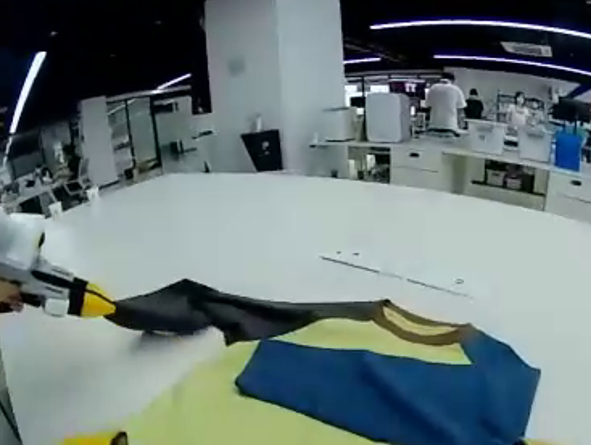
Less than 1000 cm from the camera: is that where the surface at [435, 70] is? -> yes
Estimate the camera's range to the surface at [424, 220]. -> 78.6 cm
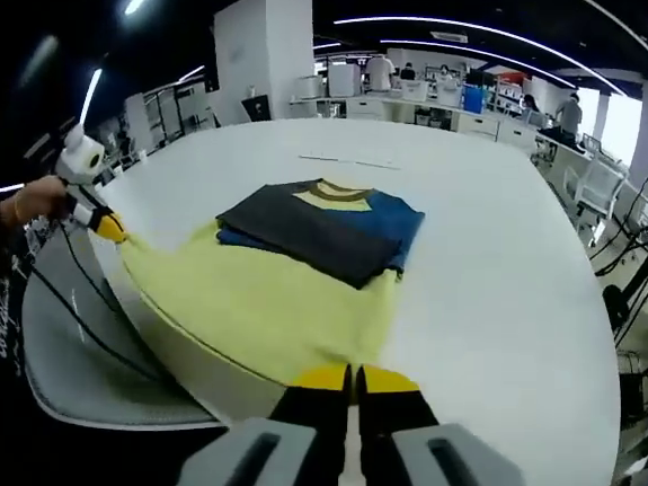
Less than 84 cm from the camera: is that where the surface at [273, 202] is? -> yes
Estimate the camera's range to the surface at [370, 122]. -> 97.0 cm
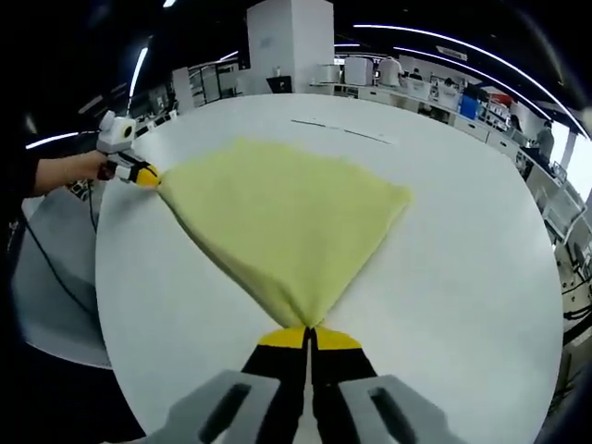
Less than 20 cm from the camera: is that where the surface at [405, 319] is? -> yes
Estimate the camera's range to the surface at [235, 313]. -> 13.5 cm
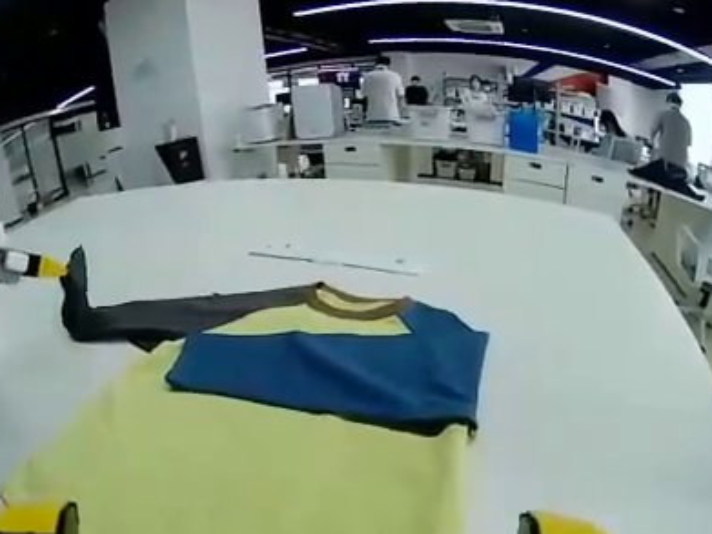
Less than 200 cm from the camera: is that where the surface at [525, 92] is? -> no
Estimate the camera's range to the surface at [303, 482]. -> 23.9 cm
